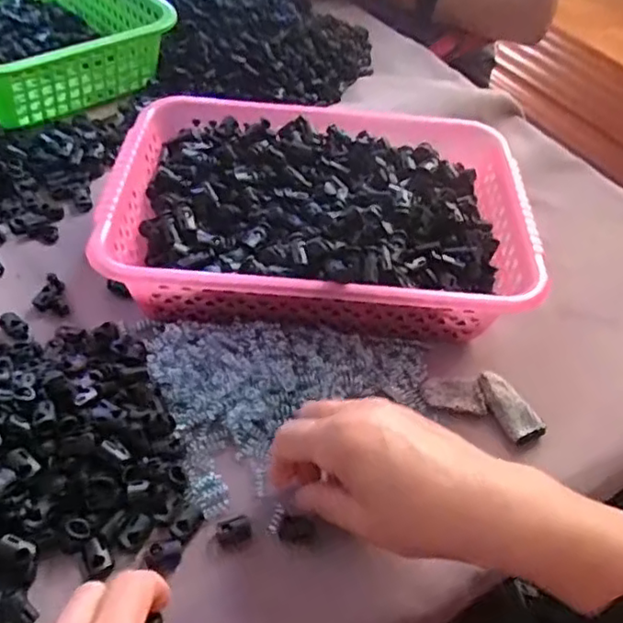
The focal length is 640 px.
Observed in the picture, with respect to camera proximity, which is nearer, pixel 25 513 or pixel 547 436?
pixel 25 513

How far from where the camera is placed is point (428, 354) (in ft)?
1.548

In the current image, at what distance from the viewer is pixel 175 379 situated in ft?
1.398

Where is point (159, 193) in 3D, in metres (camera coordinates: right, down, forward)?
(-0.117, -0.091, 0.493)

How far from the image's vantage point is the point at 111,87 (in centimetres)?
65.5

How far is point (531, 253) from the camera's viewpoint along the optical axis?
448mm

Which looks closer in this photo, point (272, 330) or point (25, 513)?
point (25, 513)

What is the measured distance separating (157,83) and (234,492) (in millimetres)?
465

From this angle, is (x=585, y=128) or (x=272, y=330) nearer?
(x=272, y=330)

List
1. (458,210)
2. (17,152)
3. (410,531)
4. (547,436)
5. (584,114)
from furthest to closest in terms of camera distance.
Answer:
(584,114) > (17,152) > (458,210) > (547,436) > (410,531)

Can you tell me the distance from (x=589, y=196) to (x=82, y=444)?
0.497 metres

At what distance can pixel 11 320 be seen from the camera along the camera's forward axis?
456 mm

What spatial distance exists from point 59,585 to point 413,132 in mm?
450

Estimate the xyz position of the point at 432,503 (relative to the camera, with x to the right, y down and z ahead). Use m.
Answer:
(0.058, 0.092, 0.308)

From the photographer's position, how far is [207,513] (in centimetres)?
37.8

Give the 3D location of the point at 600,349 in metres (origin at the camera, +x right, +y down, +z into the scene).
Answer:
(0.225, 0.030, 0.500)

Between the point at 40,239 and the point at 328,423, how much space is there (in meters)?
0.324

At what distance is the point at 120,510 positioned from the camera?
36.1 centimetres

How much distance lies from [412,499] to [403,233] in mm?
218

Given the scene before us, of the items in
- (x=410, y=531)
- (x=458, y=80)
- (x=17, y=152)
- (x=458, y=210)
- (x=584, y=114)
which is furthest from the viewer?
(x=584, y=114)

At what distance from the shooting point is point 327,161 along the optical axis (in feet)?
1.721

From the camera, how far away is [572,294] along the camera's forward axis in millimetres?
529

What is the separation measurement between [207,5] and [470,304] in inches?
19.33
